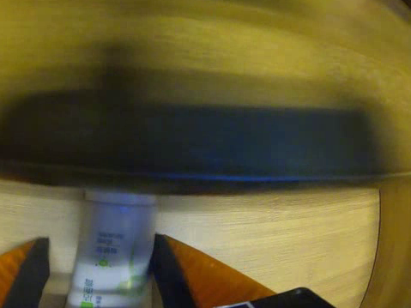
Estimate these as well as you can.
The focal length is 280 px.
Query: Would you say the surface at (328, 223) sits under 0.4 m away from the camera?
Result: yes
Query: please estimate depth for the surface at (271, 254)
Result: From the viewpoint of this photo, the surface at (271, 254) is 0.164 m away.
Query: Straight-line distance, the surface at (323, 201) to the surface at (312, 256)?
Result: The 3D distance between the surface at (323, 201) and the surface at (312, 256) comes to 0.043 m.
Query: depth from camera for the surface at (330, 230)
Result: Looking through the camera, the surface at (330, 230) is about 0.182 m away.
